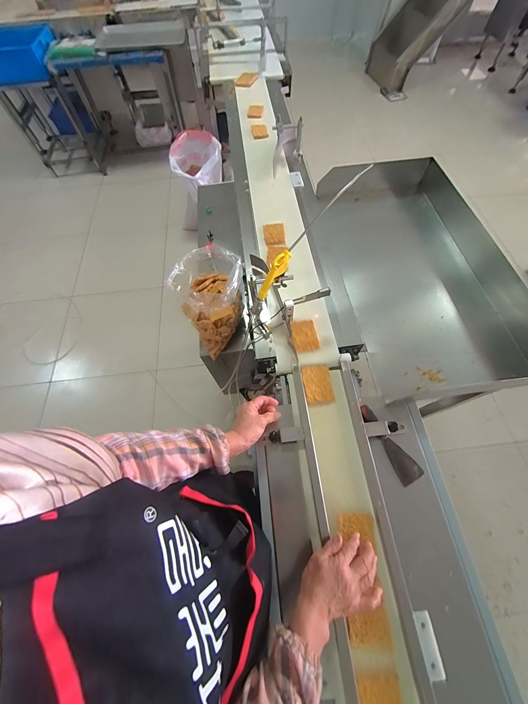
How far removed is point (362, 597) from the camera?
17.04 inches

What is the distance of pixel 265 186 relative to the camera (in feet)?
3.32

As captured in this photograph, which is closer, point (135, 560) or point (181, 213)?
point (135, 560)

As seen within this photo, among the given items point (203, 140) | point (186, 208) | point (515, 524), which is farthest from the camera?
point (186, 208)

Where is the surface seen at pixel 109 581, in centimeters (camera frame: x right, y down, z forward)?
(-12.2, 18.0, 20.5)

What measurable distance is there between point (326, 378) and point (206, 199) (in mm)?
967

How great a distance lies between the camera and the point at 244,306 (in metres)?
0.83

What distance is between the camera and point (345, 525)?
518mm

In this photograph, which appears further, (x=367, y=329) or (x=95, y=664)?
(x=367, y=329)

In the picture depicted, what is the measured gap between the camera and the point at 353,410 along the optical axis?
60.4cm

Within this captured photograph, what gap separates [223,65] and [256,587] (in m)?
2.40

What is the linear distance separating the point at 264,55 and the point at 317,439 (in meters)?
2.11

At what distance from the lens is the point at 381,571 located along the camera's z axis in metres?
0.52

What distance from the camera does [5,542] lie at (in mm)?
157

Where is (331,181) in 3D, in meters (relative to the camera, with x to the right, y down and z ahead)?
(0.241, -0.613, 0.936)

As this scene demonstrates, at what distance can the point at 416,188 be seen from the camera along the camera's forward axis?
974mm

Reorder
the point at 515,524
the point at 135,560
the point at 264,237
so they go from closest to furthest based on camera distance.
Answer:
the point at 135,560
the point at 264,237
the point at 515,524

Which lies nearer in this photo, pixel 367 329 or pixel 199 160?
pixel 367 329

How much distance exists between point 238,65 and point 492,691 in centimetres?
266.0

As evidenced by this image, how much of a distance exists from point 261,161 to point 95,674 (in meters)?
1.35

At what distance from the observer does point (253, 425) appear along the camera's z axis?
529mm

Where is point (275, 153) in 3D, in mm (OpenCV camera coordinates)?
(45, -811, 1065)

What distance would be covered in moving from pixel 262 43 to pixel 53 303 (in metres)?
2.10
